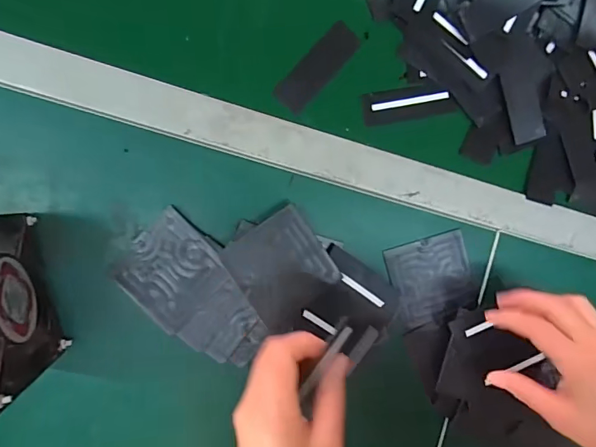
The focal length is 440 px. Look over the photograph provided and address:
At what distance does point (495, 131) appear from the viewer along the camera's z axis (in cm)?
42.7

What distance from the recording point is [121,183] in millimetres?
373

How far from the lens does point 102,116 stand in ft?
1.21

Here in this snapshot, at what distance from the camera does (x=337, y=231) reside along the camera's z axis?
40.8 centimetres

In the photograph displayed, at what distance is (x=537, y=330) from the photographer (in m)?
0.36

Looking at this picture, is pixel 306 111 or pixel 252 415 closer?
pixel 252 415

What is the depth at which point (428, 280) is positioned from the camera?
0.42 metres

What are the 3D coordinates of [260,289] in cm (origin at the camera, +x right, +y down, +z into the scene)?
(-3.2, 5.6, 37.7)

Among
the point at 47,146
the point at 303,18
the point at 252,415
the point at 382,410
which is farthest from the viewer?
the point at 382,410

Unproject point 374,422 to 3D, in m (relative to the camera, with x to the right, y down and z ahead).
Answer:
(0.093, 0.244, 0.541)

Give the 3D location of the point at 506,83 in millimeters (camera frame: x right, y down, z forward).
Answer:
(196, -132, 417)

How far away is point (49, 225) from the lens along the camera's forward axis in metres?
0.37

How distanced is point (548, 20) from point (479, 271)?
9.63 inches

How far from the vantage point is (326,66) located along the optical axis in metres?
0.41

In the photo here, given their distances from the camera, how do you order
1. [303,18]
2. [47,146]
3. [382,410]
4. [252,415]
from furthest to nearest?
[382,410] > [303,18] > [47,146] > [252,415]

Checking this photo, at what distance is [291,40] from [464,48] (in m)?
0.16

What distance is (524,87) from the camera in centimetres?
41.6

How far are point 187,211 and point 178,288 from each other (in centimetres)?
6.6

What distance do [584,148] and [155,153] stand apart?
0.41 metres

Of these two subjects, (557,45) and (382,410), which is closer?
(557,45)

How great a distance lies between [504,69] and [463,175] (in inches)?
4.07

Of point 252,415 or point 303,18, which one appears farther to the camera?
point 303,18

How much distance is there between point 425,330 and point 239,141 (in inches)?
9.83
